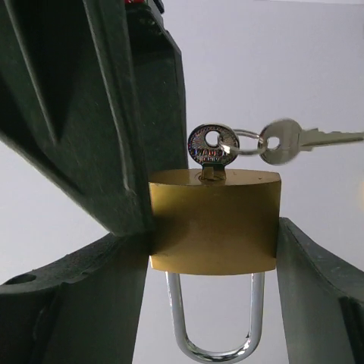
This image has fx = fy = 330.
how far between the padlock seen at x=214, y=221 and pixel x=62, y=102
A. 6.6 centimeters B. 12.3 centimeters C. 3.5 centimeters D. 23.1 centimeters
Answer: A
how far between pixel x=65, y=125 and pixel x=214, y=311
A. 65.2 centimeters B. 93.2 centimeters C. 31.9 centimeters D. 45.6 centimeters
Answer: A
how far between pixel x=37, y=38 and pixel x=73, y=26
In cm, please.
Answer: 1.1 centimeters
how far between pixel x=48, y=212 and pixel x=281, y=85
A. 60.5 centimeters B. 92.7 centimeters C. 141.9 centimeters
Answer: A
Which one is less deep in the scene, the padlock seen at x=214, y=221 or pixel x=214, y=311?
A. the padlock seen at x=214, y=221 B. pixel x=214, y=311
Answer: A
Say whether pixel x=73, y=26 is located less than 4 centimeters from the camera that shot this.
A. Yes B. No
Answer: B
